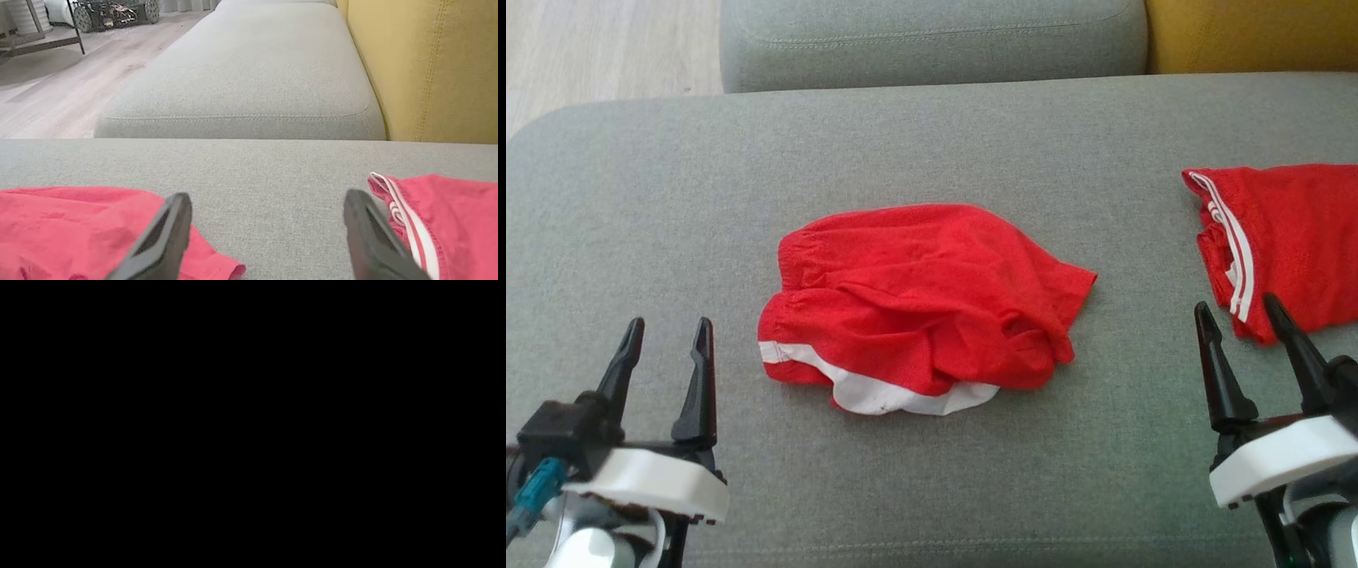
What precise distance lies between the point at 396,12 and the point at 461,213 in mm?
505

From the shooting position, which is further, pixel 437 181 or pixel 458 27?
pixel 458 27

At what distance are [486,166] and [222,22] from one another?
3.380ft

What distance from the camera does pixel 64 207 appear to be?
0.326 meters

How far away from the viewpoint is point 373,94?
76.3 cm

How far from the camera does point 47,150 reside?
0.542m

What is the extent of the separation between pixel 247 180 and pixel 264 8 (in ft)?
3.772

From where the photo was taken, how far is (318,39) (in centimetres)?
102.2

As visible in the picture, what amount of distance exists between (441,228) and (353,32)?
1078 millimetres

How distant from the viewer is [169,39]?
9.186 ft

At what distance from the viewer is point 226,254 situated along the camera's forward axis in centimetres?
31.1

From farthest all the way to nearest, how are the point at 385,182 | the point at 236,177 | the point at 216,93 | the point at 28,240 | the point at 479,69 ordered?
1. the point at 216,93
2. the point at 479,69
3. the point at 236,177
4. the point at 385,182
5. the point at 28,240

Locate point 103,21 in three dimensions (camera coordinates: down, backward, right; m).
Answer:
(-0.975, -3.253, -1.200)

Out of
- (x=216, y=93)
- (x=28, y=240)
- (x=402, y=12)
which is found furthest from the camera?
(x=216, y=93)

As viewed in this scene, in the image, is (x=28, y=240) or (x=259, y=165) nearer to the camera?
(x=28, y=240)

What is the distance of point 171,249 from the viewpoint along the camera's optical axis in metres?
0.090

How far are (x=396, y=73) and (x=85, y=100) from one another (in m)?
1.529

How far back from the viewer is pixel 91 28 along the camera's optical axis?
3.248 m

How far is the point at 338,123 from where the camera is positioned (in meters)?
0.671

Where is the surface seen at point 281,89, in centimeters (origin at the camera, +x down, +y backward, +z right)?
(-9.6, -73.4, 6.2)

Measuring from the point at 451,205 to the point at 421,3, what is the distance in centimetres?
37.9

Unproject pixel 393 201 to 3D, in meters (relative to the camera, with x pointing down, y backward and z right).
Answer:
(0.050, -0.303, 0.118)

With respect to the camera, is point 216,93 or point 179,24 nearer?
point 216,93
